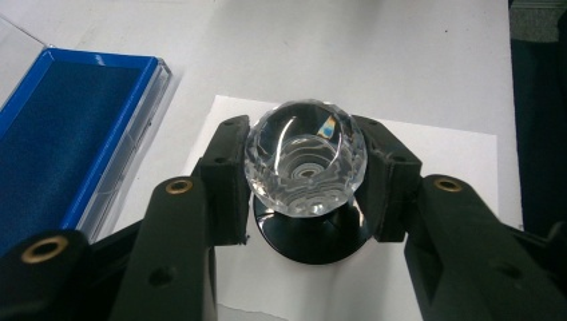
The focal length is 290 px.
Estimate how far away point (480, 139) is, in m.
0.138
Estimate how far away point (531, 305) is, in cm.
4.5
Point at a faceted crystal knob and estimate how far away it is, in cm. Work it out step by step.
Pixel: (328, 150)
Edge pixels: (245, 159), (365, 159)
Size in pixels = 365 - 245 = 120 px
Physical size ≈ 3.5 cm
Depth = focal length * physical size / size in pixels = 290 * 3.5 / 120 = 8.5 cm
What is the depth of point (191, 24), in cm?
20.1
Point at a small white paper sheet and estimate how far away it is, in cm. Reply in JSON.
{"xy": [272, 288], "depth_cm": 12.5}
